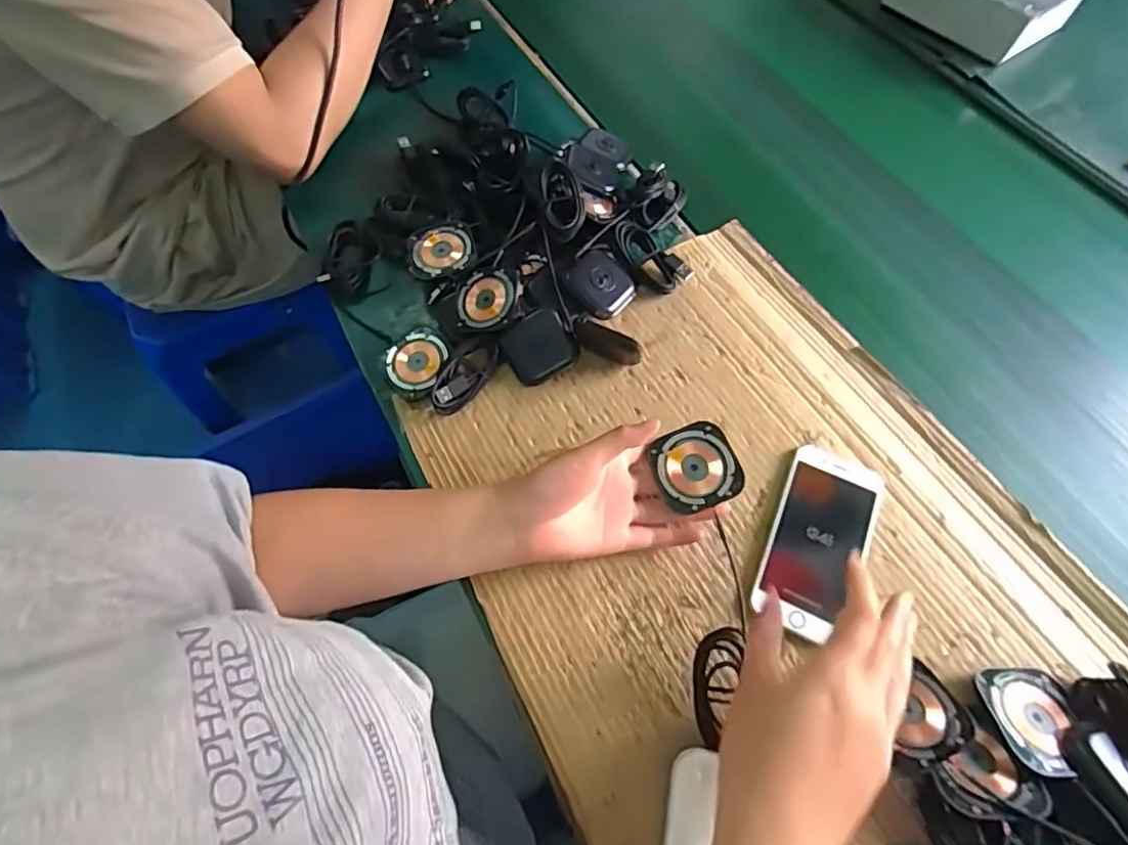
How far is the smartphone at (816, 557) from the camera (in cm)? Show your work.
Opposite edges: (845, 460), (792, 635)
Real size across the view: about 13.5 cm
Size in the image = sqrt((845 - 792)^2 + (635 - 460)^2) = 183 px
Focal length: about 600 px
Depth = focal length * real size / size in the image = 600 * 13.5 / 183 = 44.3 cm
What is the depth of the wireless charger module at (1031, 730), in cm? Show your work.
Opposite edges: (1006, 668), (1067, 780)
Real size across the view: about 7.9 cm
Size in the image = sqrt((1067 - 1006)^2 + (780 - 668)^2) = 128 px
Depth = focal length * real size / size in the image = 600 * 7.9 / 128 = 37.0 cm
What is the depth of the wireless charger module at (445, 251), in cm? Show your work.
Opposite edges: (408, 251), (475, 251)
Real size across the view: about 6.1 cm
Size in the image = 475 - 408 = 67 px
Depth = focal length * real size / size in the image = 600 * 6.1 / 67 = 54.6 cm
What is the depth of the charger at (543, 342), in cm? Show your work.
Opposite edges: (518, 319), (554, 377)
Real size across the view: about 5.8 cm
Size in the image = sqrt((554 - 518)^2 + (377 - 319)^2) = 68 px
Depth = focal length * real size / size in the image = 600 * 5.8 / 68 = 51.2 cm
